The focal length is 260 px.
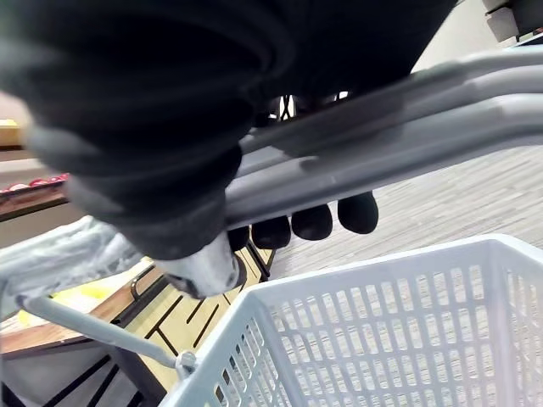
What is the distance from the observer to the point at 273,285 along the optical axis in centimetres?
29.6

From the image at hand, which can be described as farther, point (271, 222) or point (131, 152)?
point (271, 222)

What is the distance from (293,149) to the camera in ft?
0.244

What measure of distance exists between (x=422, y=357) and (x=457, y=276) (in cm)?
9.1

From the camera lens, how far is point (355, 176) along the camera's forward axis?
2.77 inches

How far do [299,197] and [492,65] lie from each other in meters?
0.060

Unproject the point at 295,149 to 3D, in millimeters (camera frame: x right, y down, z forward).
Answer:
(9, -18, 74)

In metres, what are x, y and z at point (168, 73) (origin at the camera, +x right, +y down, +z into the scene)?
(-0.017, -0.024, 0.045)

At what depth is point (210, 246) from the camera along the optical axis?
0.078m

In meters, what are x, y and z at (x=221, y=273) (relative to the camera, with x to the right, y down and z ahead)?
(-0.014, 0.020, 0.086)

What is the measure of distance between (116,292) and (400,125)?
94.7cm

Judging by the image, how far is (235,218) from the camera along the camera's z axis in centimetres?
8.3

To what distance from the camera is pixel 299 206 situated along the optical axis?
79 millimetres

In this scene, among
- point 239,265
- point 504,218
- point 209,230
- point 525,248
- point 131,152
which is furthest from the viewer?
point 504,218

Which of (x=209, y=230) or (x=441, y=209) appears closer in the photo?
(x=209, y=230)

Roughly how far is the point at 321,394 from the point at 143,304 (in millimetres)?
768

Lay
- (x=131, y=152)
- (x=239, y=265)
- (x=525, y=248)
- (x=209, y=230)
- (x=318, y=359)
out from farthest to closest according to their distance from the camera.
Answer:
(x=318, y=359) → (x=525, y=248) → (x=239, y=265) → (x=209, y=230) → (x=131, y=152)

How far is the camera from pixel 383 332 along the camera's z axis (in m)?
0.265

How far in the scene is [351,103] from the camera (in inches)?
2.63

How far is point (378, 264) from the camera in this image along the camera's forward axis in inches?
10.20

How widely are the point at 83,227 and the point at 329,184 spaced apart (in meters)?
0.093

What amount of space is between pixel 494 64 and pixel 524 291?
0.712 feet

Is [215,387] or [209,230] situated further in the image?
[215,387]
